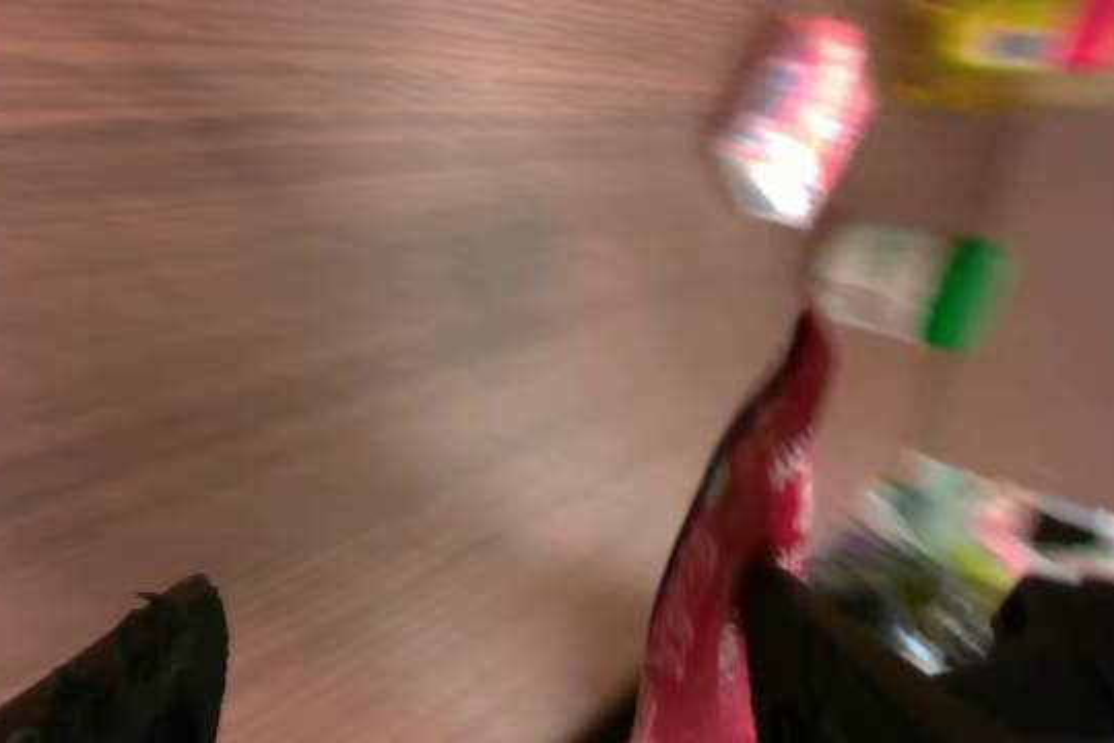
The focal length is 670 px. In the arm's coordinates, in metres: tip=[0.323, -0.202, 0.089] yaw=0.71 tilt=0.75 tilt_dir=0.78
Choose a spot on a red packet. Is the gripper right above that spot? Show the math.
Red packet: at (745, 523)
Where the gripper would land: (210, 382)
Error right in the image ≈ 0.028 m
Error up in the image ≈ 0.013 m (measured in the arm's xy plane; from this camera angle, the point appears below the landing spot)
Image right, in the arm's axes = (cos(yaw), sin(yaw)) = (cos(0.71), sin(0.71)) = (0.758, 0.652)
Image up, in the arm's axes = (-sin(yaw), cos(yaw)) = (-0.652, 0.758)
Move = error right × image right + error up × image up = 0.028 × (0.758, 0.652) + 0.013 × (-0.652, 0.758) = (0.013, 0.028) m
New position = tip + move = (0.323, -0.202) + (0.013, 0.028) = (0.336, -0.174) m
Distance to move = √(0.013² + 0.028²) = 0.031 m
Lined up (within 0.02 m)? 0.031 ≥ 0.02, so no
